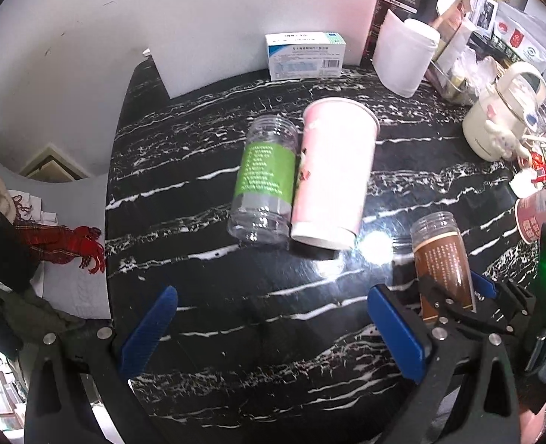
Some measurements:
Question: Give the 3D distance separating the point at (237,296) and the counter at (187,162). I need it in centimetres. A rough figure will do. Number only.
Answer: 18

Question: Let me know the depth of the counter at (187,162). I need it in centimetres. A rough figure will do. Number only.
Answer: 29

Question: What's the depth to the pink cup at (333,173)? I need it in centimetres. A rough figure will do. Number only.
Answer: 19

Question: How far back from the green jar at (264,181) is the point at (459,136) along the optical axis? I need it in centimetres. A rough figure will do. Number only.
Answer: 8

